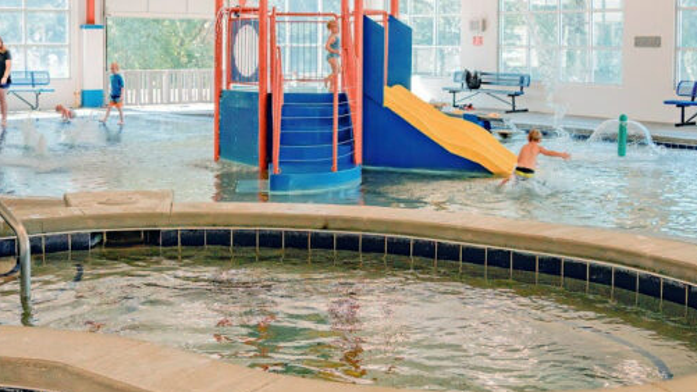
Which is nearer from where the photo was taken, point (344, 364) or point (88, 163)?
point (344, 364)

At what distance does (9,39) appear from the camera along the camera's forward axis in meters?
20.5

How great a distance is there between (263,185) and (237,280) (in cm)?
393

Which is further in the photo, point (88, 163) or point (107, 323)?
point (88, 163)

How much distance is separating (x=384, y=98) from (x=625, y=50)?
8.99 meters

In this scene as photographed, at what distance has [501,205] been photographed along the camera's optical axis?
8770 millimetres

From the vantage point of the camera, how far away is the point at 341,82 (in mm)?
11836

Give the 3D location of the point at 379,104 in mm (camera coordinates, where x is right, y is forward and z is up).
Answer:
(342, 11216, 1026)

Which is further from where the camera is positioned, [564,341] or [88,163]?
[88,163]

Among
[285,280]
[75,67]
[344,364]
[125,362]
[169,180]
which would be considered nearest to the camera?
[125,362]

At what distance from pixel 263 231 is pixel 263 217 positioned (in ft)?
0.31

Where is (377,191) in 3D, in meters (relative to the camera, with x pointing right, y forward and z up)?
(0.28, 9.65, 0.05)

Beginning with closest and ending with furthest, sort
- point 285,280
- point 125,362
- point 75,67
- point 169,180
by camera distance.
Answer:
point 125,362 < point 285,280 < point 169,180 < point 75,67

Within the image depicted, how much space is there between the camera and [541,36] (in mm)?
20520

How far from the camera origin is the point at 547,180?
10.6 meters

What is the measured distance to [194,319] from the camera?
16.1 feet

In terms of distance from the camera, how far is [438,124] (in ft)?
38.2

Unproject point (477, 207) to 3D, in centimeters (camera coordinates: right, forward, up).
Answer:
(111, 863, -10)

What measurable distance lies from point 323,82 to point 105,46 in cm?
945

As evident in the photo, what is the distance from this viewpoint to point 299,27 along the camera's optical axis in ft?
71.2

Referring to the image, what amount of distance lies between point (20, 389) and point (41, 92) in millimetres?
18139

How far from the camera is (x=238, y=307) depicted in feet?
16.9

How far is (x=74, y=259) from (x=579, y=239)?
300 cm
